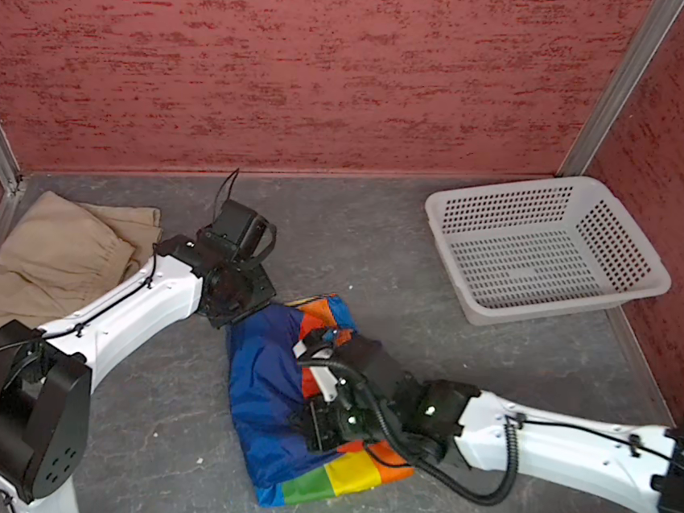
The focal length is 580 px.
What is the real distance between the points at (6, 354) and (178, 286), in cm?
17.9
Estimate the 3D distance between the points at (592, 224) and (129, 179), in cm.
92.3
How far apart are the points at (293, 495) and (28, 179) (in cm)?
85.1
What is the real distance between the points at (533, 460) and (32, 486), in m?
0.44
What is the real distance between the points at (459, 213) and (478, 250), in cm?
8.3
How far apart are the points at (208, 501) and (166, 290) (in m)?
0.40
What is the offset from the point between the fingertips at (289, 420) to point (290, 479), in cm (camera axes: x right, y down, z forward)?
0.2, 7.8, -0.9
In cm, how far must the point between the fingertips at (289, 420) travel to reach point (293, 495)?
9.9
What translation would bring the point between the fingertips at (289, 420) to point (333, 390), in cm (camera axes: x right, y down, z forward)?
5.4, -6.0, -6.6
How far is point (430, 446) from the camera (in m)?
0.59
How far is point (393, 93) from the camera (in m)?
1.11
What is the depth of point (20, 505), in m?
0.53
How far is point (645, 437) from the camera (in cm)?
47.6
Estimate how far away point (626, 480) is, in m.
0.46
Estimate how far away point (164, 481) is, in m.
0.85
